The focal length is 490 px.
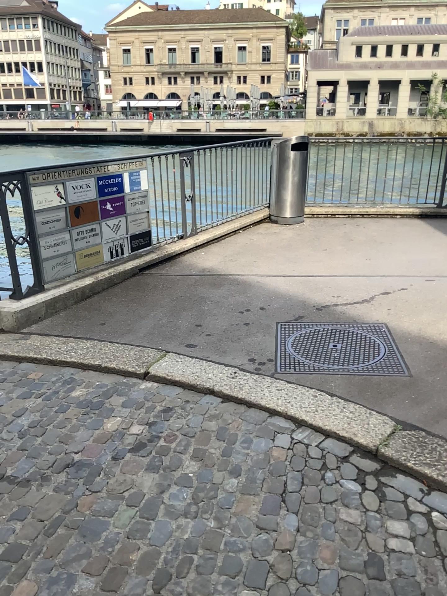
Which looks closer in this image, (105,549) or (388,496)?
(105,549)

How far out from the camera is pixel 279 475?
89.4 inches

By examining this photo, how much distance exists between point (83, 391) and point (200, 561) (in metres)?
1.54

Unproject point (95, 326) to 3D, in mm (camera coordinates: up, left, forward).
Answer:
(-272, 1001, 3891)

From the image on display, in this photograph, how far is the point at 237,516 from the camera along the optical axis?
2025 mm

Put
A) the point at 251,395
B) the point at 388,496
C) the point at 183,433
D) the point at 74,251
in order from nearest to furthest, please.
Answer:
1. the point at 388,496
2. the point at 183,433
3. the point at 251,395
4. the point at 74,251

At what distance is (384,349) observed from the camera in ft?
11.0

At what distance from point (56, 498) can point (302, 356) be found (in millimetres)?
1790

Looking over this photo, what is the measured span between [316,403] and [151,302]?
6.40ft

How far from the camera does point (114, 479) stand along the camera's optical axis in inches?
89.1

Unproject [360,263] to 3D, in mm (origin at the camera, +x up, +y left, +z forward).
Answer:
(278, -1355, 4840)

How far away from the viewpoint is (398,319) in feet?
12.4

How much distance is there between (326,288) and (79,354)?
2.19 m

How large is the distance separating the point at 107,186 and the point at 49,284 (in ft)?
3.66

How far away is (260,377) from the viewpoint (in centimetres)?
310

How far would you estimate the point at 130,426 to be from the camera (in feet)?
8.82

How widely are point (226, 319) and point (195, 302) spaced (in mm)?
426

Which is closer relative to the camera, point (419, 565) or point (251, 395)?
point (419, 565)

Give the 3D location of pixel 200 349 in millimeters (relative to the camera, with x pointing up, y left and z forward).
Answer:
(-409, 158, 3494)

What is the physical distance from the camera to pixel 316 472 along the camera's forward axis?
228 centimetres

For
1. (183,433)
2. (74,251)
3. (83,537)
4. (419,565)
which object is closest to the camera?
(419,565)

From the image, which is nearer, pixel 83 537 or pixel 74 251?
pixel 83 537

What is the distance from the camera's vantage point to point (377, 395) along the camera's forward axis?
2828mm
